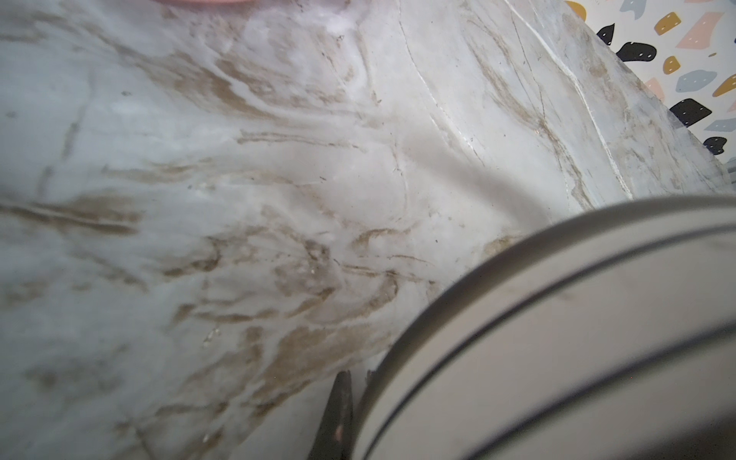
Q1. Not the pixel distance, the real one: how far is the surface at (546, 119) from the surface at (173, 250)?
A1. 267 millimetres

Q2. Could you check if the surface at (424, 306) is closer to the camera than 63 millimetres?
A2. no

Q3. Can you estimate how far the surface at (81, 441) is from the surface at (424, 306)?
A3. 119 millimetres

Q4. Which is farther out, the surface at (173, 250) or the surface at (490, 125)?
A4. the surface at (490, 125)

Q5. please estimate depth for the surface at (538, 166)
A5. 191 millimetres

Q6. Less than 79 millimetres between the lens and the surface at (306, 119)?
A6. no

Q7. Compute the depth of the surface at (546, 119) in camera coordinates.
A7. 212 millimetres

